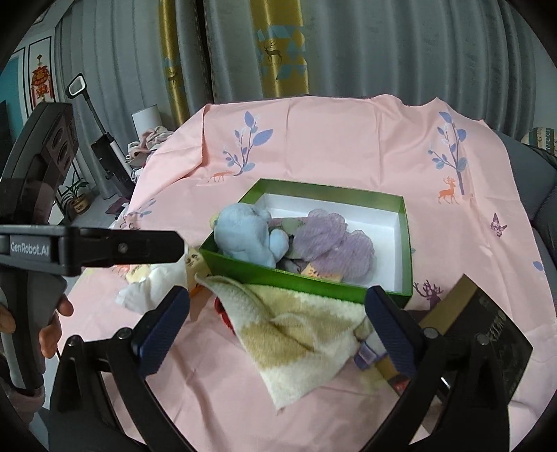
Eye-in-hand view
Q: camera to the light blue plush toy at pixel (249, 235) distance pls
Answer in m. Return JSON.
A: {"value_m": 0.253}
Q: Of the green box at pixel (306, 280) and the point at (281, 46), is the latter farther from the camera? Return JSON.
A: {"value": true}
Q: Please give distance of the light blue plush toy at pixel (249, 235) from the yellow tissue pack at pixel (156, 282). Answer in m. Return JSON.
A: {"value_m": 0.150}
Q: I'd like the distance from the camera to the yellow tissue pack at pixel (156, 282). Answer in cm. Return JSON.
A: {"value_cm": 25.5}
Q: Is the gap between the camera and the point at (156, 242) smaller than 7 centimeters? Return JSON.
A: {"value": false}
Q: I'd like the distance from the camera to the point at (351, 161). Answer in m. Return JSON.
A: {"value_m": 0.502}
